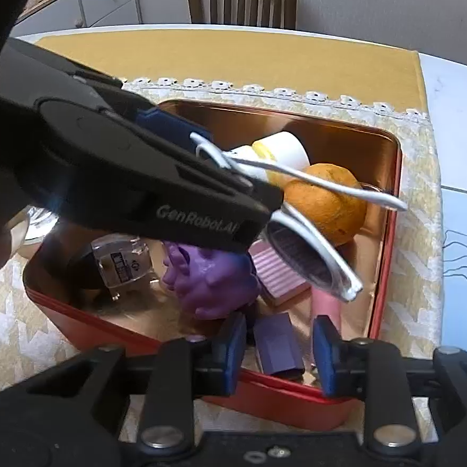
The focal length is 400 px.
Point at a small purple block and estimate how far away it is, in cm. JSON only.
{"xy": [278, 349], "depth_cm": 20.0}
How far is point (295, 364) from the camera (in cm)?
19.5
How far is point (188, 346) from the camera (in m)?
0.092
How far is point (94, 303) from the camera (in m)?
0.234
